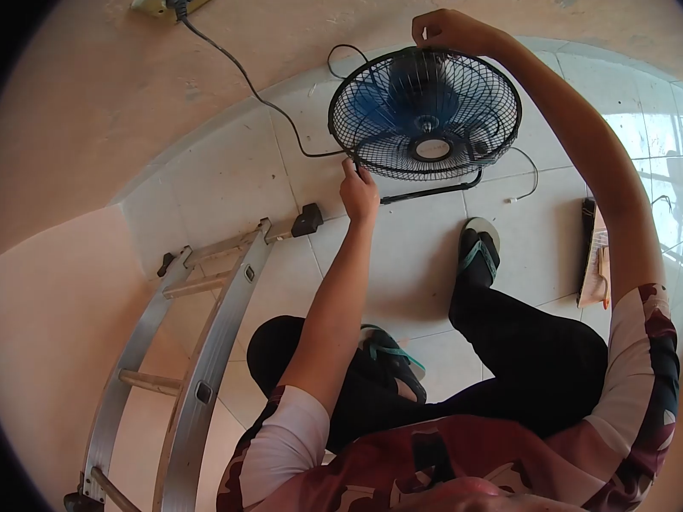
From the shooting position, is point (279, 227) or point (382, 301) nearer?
point (279, 227)

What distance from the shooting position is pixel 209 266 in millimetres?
750

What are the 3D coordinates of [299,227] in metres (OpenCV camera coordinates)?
(-0.094, -0.064, 0.585)

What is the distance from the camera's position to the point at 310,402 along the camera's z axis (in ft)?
0.91

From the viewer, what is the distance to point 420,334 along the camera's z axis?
2.340 ft

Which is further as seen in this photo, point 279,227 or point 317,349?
point 279,227

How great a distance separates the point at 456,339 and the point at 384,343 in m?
0.23

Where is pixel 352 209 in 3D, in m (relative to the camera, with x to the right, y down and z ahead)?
(0.023, -0.097, 0.537)

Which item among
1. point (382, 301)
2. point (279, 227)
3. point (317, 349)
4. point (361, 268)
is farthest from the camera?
point (382, 301)

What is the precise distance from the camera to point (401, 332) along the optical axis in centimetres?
73.1

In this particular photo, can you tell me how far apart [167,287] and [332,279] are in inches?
19.08

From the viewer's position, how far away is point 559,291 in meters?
0.58

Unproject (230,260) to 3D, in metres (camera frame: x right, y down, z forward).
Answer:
(-0.312, 0.012, 0.692)

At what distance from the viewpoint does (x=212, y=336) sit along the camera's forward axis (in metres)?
0.37

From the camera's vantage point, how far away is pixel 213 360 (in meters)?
0.35

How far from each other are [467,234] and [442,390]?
59.6 cm

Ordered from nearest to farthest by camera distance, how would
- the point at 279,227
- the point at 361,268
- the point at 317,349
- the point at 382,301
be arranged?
the point at 317,349 → the point at 361,268 → the point at 279,227 → the point at 382,301

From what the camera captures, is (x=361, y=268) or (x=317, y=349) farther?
(x=361, y=268)

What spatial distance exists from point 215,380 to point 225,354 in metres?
0.05

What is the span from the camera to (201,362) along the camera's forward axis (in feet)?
1.09

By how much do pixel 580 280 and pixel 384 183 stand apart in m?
0.68

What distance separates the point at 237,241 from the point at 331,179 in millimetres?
295

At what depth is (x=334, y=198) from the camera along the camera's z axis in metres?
0.64
